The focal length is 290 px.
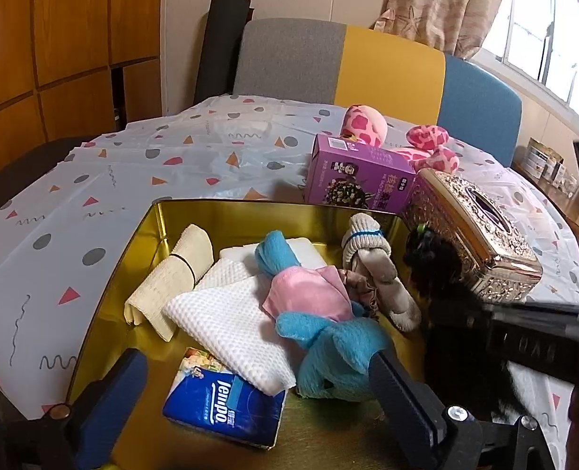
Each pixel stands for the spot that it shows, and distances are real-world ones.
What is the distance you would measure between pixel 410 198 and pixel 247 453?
326 millimetres

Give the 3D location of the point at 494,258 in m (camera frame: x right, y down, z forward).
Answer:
(0.187, 0.014, 0.216)

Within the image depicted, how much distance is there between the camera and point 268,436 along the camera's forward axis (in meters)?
0.145

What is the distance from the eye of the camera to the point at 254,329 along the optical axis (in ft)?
0.666

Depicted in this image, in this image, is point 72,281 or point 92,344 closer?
point 92,344

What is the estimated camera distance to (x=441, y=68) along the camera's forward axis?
0.840 meters

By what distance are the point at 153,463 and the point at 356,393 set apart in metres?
0.145

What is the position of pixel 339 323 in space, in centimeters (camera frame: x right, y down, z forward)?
(3.4, 5.7, 18.2)

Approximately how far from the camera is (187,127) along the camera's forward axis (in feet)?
2.012

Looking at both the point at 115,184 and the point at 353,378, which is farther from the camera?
the point at 115,184

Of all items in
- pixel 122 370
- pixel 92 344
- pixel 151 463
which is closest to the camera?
pixel 122 370

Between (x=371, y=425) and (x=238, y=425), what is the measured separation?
10.4 centimetres

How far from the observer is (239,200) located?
0.990 ft

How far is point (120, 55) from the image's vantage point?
2.969ft

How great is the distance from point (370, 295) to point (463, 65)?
1.092m

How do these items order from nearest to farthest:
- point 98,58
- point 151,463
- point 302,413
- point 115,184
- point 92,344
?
1. point 151,463
2. point 92,344
3. point 302,413
4. point 115,184
5. point 98,58

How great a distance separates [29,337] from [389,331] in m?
0.350

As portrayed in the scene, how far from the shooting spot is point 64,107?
0.714 metres

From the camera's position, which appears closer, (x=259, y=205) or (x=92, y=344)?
(x=92, y=344)

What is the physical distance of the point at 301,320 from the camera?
18.8cm

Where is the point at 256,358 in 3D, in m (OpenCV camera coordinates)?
(-0.020, 0.080, 0.174)

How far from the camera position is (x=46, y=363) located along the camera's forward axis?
16.7 cm

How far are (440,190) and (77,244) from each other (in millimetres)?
439
